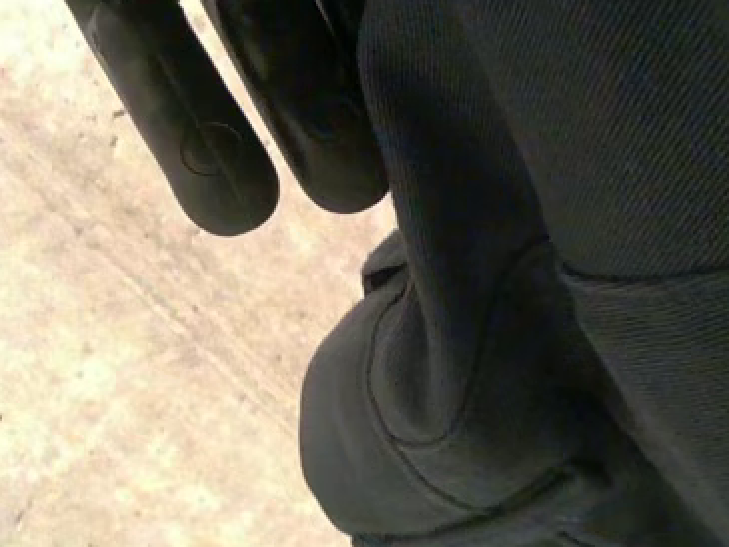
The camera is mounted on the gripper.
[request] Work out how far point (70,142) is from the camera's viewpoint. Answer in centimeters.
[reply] 61.1
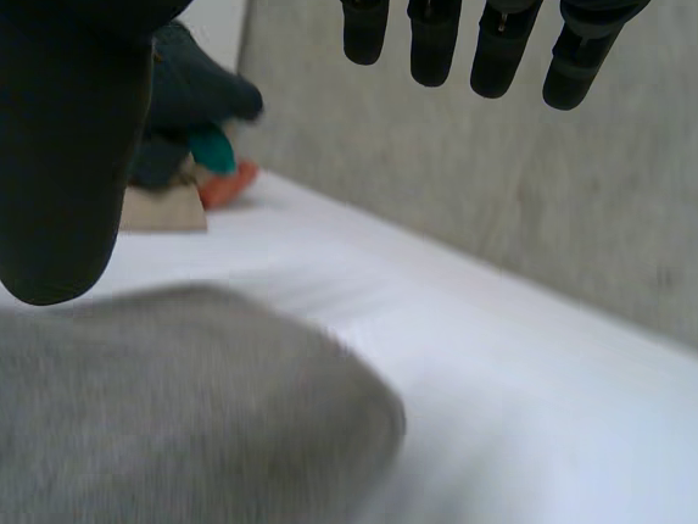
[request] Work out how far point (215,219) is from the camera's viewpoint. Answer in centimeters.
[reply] 57.4
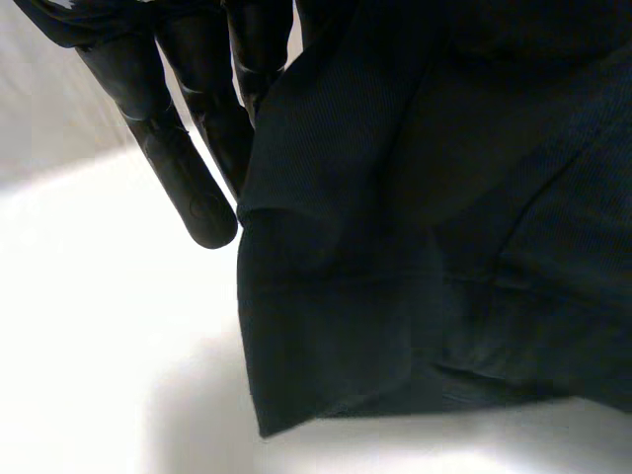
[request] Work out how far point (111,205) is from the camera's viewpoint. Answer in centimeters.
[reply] 41.8
